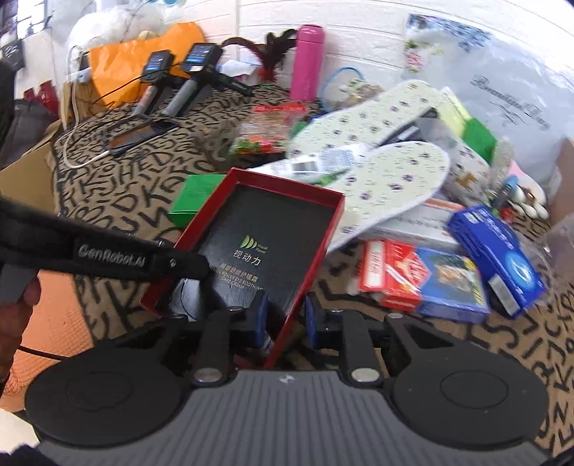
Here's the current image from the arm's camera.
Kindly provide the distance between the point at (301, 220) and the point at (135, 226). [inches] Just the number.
7.2
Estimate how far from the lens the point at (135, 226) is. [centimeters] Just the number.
24.5
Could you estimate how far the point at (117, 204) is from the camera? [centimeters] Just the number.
27.4
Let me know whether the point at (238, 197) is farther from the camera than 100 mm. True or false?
True.
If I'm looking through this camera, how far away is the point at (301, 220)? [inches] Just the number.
6.7
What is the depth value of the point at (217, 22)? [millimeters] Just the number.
669
